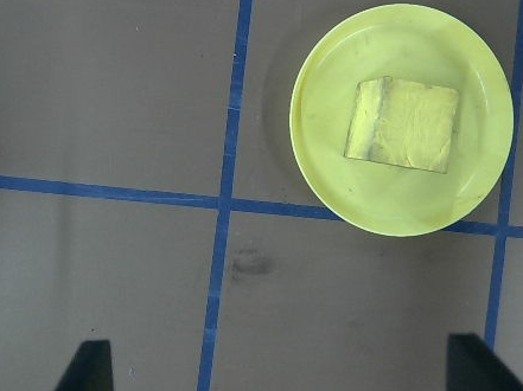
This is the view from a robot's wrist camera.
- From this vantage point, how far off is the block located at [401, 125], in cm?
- Close to 39.0 centimetres.
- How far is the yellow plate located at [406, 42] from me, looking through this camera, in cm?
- Maybe 45.0 centimetres.
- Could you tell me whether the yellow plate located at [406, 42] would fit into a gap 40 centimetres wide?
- yes
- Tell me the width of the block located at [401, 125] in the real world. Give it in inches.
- Around 2.9 inches across.
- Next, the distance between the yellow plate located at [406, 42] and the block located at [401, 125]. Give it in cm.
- Close to 9.5 centimetres.
